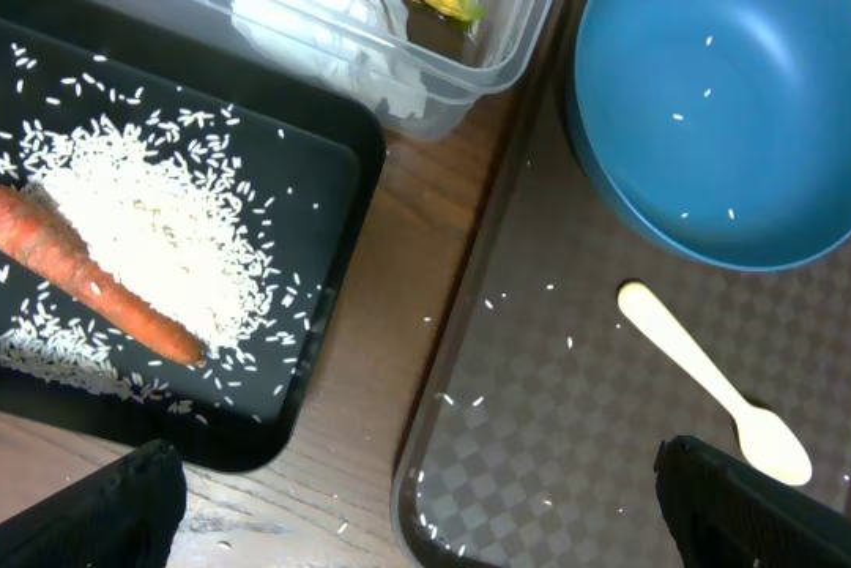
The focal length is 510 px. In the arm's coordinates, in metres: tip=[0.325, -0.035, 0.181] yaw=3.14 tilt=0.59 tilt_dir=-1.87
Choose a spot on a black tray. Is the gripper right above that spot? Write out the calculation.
Black tray: at (306, 136)
Going straight down, the gripper lands at: (347, 382)
Error right in the picture ≈ -0.026 m
Error up in the picture ≈ 0.136 m
Picture right, in the arm's axes = (cos(yaw), sin(yaw)) = (cos(3.14), sin(3.14)) = (-1.000, 0.002)
Picture up, in the arm's axes = (-sin(yaw), cos(yaw)) = (-0.002, -1.000)
Move = error right × picture right + error up × picture up = -0.026 × (-1.000, 0.002) + 0.136 × (-0.002, -1.000) = (0.026, -0.136) m
New position = tip + move = (0.325, -0.035) + (0.026, -0.136) = (0.351, -0.171) m
Length of the move = √(0.026² + (-0.136)²) = 0.138 m
Lined up (within 0.02 m)? 0.138 ≥ 0.02, so no
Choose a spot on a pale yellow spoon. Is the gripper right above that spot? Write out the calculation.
Pale yellow spoon: at (776, 452)
Going straight down, the gripper lands at: (347, 382)
Error right in the picture ≈ 0.261 m
Error up in the picture ≈ -0.044 m
Picture right, in the arm's axes = (cos(yaw), sin(yaw)) = (cos(3.14), sin(3.14)) = (-1.000, 0.002)
Picture up, in the arm's axes = (-sin(yaw), cos(yaw)) = (-0.002, -1.000)
Move = error right × picture right + error up × picture up = 0.261 × (-1.000, 0.002) + (-0.044) × (-0.002, -1.000) = (-0.261, 0.045) m
New position = tip + move = (0.325, -0.035) + (-0.261, 0.045) = (0.064, 0.010) m
Length of the move = √((-0.261)² + 0.045²) = 0.265 m
Lined up (within 0.02 m)? 0.265 ≥ 0.02, so no
